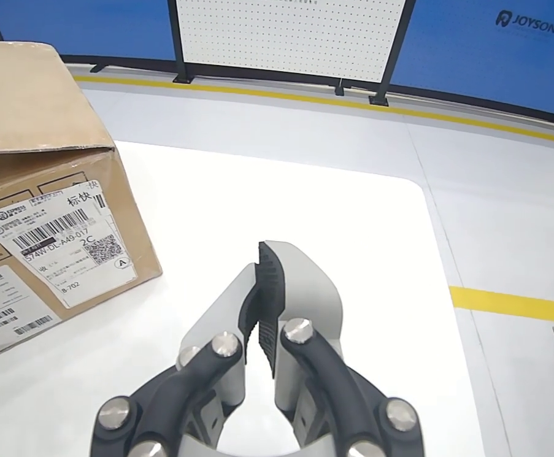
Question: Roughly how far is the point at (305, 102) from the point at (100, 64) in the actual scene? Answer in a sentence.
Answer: It's about 1589 mm.

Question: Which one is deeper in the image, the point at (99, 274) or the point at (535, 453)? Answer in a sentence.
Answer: It would be the point at (535, 453).

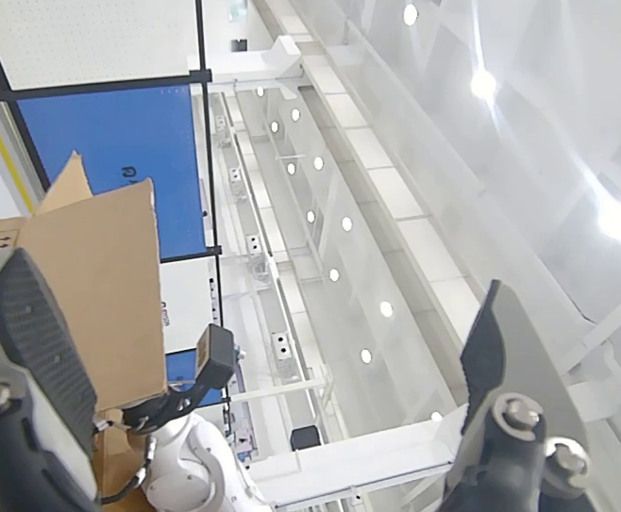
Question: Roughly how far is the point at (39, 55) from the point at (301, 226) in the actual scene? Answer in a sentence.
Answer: It's about 5891 mm.

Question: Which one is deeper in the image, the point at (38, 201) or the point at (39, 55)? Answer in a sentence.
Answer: It would be the point at (38, 201).

